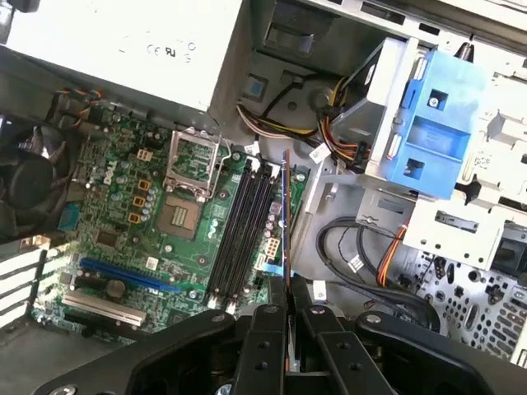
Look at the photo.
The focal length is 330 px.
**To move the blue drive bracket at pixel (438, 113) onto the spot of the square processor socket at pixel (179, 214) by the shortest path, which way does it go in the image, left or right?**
left

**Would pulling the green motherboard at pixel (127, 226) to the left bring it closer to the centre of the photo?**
no

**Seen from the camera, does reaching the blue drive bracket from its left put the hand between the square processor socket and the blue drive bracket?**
yes

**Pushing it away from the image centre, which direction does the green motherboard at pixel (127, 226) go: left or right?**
left

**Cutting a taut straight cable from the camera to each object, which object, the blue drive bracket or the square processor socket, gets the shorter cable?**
the blue drive bracket

